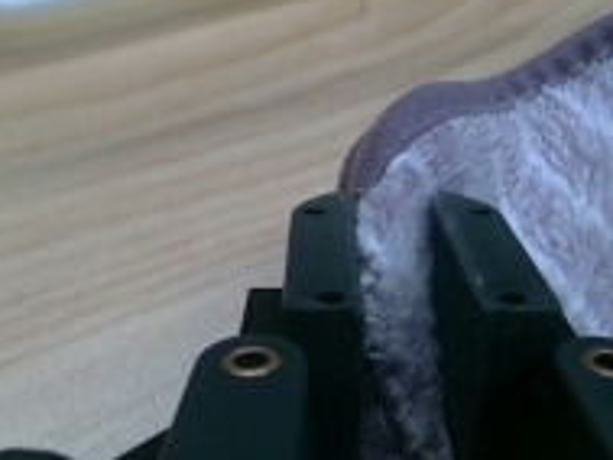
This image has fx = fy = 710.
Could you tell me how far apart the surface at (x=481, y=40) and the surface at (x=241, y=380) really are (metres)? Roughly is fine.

0.18 metres

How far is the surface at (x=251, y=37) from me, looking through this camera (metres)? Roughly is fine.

0.21 metres

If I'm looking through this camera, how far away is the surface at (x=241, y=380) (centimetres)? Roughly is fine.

7 centimetres

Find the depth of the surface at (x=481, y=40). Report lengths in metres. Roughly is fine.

0.22 metres

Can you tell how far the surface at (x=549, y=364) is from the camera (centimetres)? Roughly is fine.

7 centimetres

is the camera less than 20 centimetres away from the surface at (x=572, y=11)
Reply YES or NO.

NO

